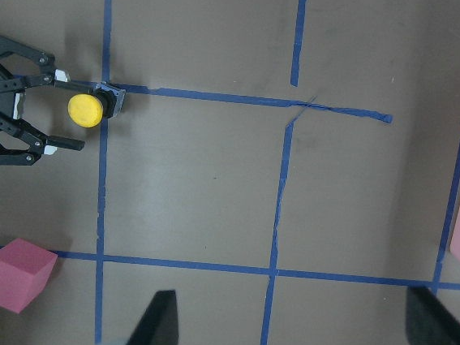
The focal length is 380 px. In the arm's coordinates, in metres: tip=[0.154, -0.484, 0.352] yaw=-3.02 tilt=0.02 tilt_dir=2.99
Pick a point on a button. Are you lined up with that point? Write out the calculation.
Button: at (84, 109)
Spot straight below the gripper: (266, 175)
Offset right in the picture: about -0.200 m
Offset up in the picture: about 0.091 m
Picture right, in the arm's axes = (cos(yaw), sin(yaw)) = (cos(-3.02), sin(-3.02)) = (-0.993, -0.121)
Picture up, in the arm's axes = (-sin(yaw), cos(yaw)) = (0.121, -0.993)
Move = offset right * picture right + offset up * picture up = -0.200 * (-0.993, -0.121) + 0.091 * (0.121, -0.993) = (0.210, -0.066) m
Goal = tip + move = (0.154, -0.484) + (0.210, -0.066) = (0.364, -0.550) m
Distance to move = sqrt(0.210^2 + (-0.066)^2) = 0.220 m
Lined up (within 0.02 m)? 0.220 >= 0.02, so no
